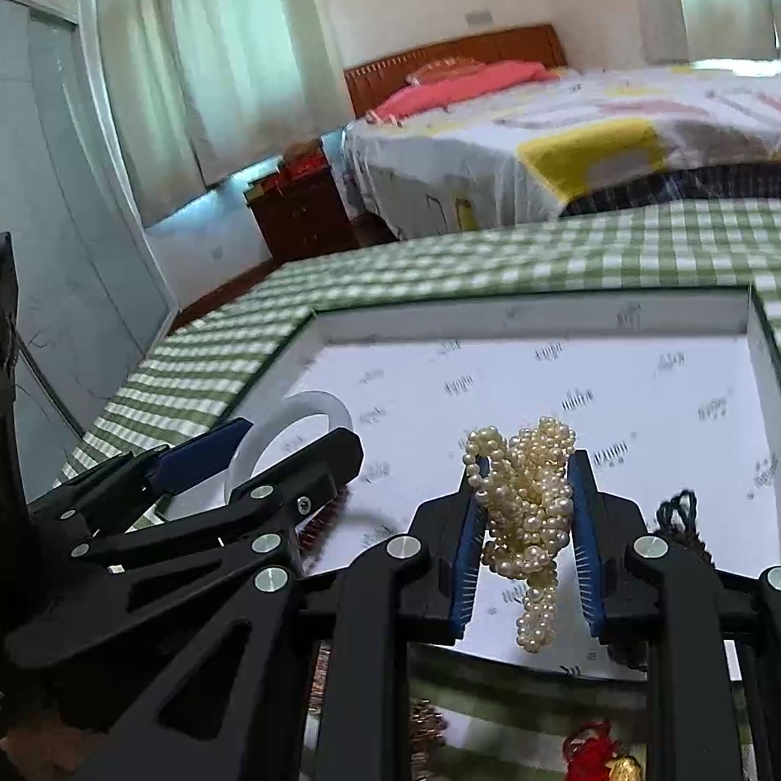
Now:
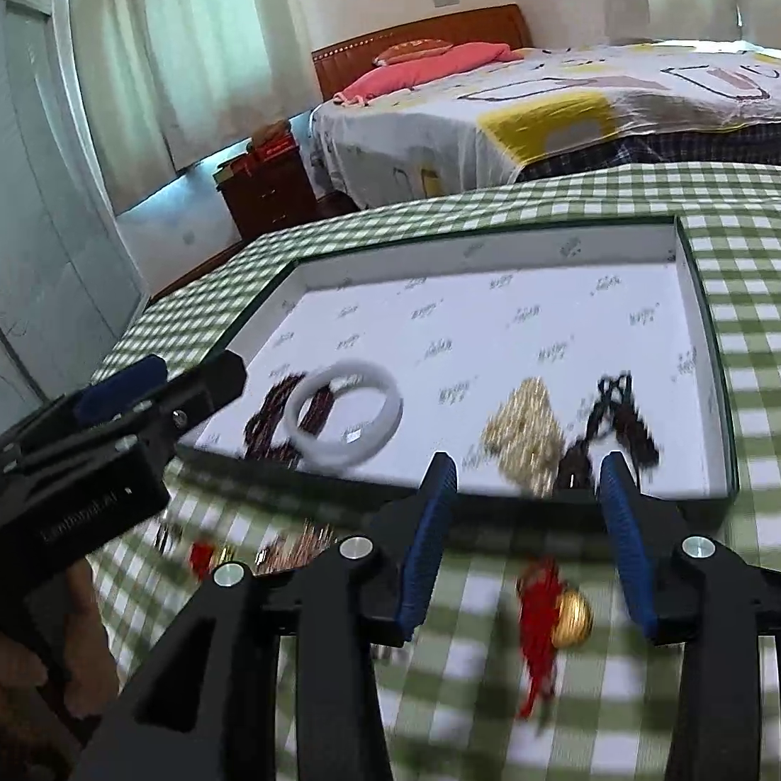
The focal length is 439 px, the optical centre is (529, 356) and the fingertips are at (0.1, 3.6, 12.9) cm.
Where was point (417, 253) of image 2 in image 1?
[451, 313]
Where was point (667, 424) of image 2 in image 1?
[741, 555]
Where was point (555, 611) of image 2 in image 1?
[605, 774]
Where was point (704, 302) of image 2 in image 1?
out of view
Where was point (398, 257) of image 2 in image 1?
[430, 316]
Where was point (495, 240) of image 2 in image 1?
[540, 305]
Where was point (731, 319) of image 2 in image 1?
out of view
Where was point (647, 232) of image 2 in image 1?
[716, 301]
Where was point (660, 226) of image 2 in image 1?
[730, 294]
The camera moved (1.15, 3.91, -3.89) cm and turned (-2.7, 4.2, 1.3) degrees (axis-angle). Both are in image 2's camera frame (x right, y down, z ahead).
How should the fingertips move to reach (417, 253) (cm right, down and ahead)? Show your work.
Match in image 1: (451, 313)
Lens distortion: too large to triangulate
Estimated depth ≈ 32.9 cm
Right of the camera ≈ -8.8 cm
Down from the camera ≈ -8.1 cm
From the fingertips = (right, down, depth) - fingertips = (-8.8, -8.1, 32.9) - (0.1, 3.6, 12.9) = (-8.9, -11.7, 20.0) cm
If I closed now, would that point be between the fingertips? no
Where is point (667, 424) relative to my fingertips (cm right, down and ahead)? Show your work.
Match in image 1: (741, 555)
Lens distortion: too large to triangulate
Estimated depth ≈ 19.6 cm
Right of the camera ≈ 6.4 cm
Down from the camera ≈ 3.2 cm
From the fingertips = (right, down, depth) - fingertips = (6.4, 3.2, 19.6) - (0.1, 3.6, 12.9) = (6.3, -0.4, 6.7) cm
If I closed now, would that point be between the fingertips? no
